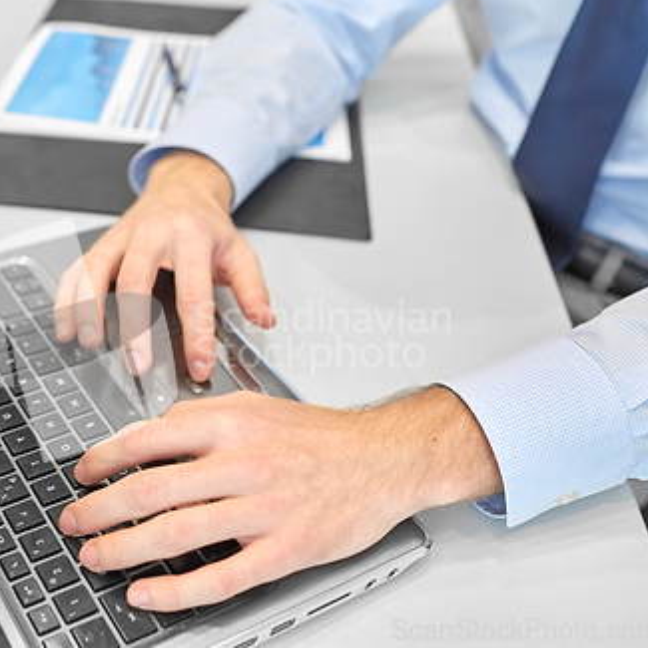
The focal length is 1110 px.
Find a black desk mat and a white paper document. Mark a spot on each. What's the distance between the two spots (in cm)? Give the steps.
Black desk mat: at (108, 162), depth ≈ 83.0 cm
White paper document: at (110, 86), depth ≈ 90.8 cm
Gap in the image plane ≈ 7.2 cm
Depth gap = 90.8 - 83.0 = 7.8 cm
Straight-line distance = √(gap in the image plane² + depth gap²) = √(7.2² + 7.8²) = 10.6 cm
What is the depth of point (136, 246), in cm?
69.7
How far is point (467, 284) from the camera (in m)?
0.738
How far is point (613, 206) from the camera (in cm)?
85.3
